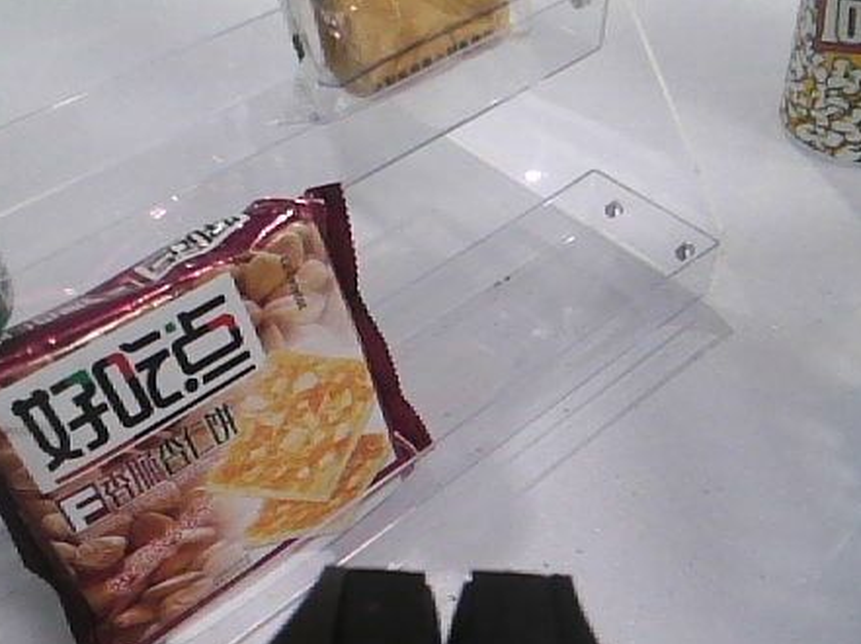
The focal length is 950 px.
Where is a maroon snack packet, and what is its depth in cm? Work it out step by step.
Pixel: (194, 418)
Opposite edges: (11, 529), (363, 308)
Size in pixels = √((363 − 11)² + (529 − 308)²) = 416 px
True size ≈ 13.5 cm
Distance from the camera = focal length × true size / size in pixels = 950 × 13.5 / 416 = 30.8 cm
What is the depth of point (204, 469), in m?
0.314
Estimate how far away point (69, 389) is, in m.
0.276
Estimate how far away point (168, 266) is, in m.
0.299
